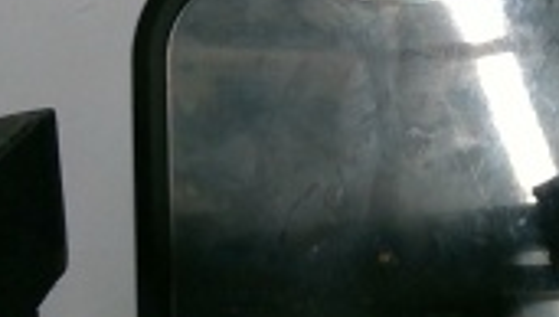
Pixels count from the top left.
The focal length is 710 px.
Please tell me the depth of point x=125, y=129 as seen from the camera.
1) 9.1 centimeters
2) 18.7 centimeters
2

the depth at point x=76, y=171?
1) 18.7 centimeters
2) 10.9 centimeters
1

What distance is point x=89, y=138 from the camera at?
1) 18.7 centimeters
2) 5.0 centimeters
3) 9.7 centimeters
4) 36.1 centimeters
1

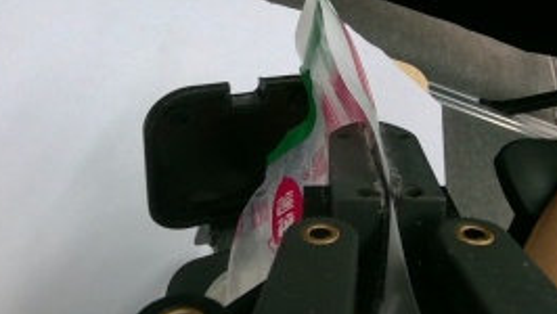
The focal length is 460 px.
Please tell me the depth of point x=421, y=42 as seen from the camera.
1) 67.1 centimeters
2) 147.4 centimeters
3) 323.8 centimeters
2

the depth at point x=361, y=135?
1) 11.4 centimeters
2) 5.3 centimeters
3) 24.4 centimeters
1

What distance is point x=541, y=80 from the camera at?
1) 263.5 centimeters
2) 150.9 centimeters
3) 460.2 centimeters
2

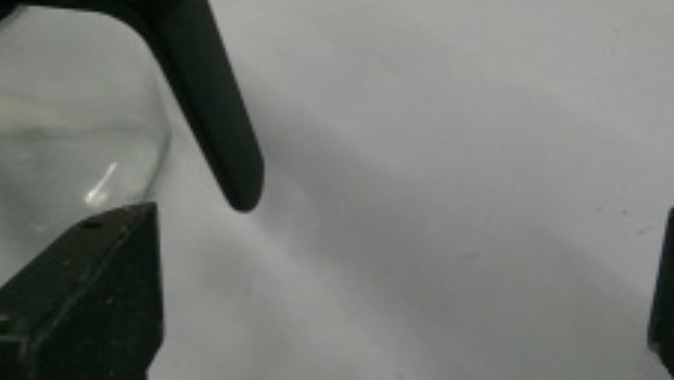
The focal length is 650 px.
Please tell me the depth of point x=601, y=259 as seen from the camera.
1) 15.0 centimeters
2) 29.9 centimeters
1

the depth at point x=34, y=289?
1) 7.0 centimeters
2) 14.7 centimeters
1

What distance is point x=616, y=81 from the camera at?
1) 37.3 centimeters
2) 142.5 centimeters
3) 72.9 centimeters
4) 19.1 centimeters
4

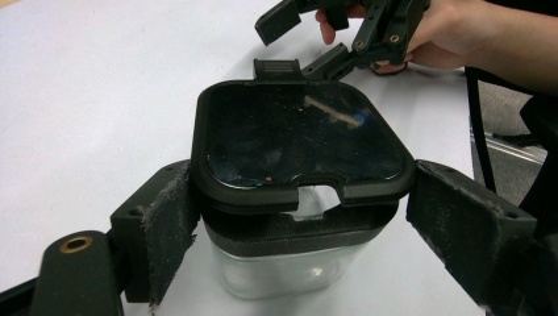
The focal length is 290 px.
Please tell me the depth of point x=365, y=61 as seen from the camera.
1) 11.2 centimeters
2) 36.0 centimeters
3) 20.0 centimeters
3

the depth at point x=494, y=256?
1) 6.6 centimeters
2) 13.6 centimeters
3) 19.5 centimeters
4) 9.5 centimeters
1

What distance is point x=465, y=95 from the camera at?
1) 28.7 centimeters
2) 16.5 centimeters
1

